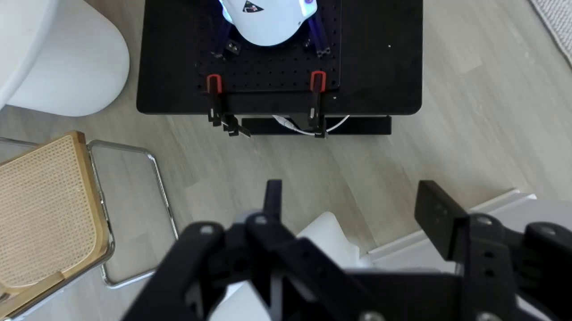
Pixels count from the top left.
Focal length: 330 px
**Question:** Checking: how far is the point at (265, 63) from my camera right now? Roughly is fine.
**Answer:** roughly 0.44 meters

**Question:** What depth would a depth sensor at the camera report for the point at (426, 191)? Roughly is fine.
**Answer:** roughly 0.15 meters

**Question:** the point at (410, 274) or the point at (427, 267) nearer to camera
**Answer:** the point at (410, 274)

**Question:** What is the distance between the camera and the point at (464, 268)? Roughly is fine.
**Answer:** roughly 0.09 meters

**Question:** How far away from the viewer does the point at (511, 249) sit? Roughly is fine.
**Answer:** roughly 0.11 meters

**Question:** What's the distance to the point at (411, 294) from the camera position? Roughly is fine.
**Answer:** roughly 0.09 meters

